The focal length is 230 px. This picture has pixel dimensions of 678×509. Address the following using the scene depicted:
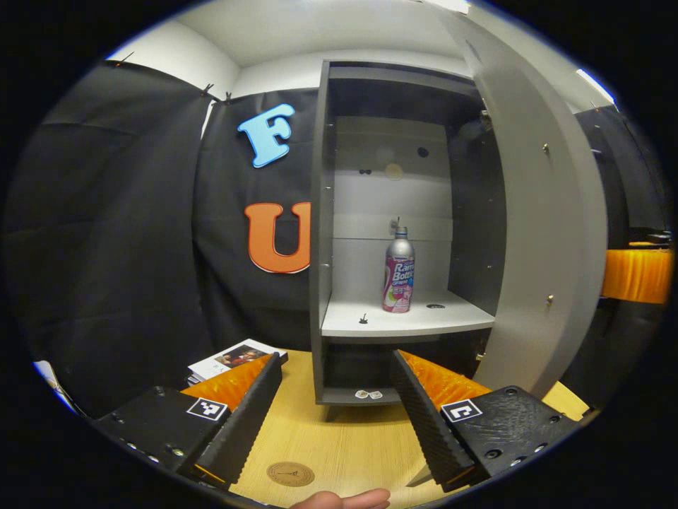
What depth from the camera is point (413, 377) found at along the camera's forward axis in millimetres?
103

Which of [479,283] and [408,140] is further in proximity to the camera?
[408,140]

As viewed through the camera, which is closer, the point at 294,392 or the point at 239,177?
the point at 294,392

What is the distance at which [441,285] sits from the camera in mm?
600

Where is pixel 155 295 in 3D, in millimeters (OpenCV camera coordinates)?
(-655, 159, 594)

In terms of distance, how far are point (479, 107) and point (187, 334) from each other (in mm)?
1235

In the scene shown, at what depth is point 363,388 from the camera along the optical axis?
41.4 cm

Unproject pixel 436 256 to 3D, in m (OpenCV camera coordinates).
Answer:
(0.271, 0.005, 0.589)

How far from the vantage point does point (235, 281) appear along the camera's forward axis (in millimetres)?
801

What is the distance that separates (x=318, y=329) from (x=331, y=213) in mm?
297

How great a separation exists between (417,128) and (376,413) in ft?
3.04

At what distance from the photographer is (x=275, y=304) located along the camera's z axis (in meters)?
0.80

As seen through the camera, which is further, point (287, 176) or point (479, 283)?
point (287, 176)

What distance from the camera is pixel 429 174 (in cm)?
57.5

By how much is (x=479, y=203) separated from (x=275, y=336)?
0.85 metres

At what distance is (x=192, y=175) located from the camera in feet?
2.38

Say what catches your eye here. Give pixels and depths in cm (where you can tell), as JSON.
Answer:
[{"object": "round coaster", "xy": [290, 474]}, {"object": "book", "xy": [233, 357], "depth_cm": 52.7}, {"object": "wooden table", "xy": [346, 442]}, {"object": "bottle", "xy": [399, 270], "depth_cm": 41.9}, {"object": "cabinet", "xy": [320, 213], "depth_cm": 32.2}]

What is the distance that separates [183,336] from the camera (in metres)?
0.69
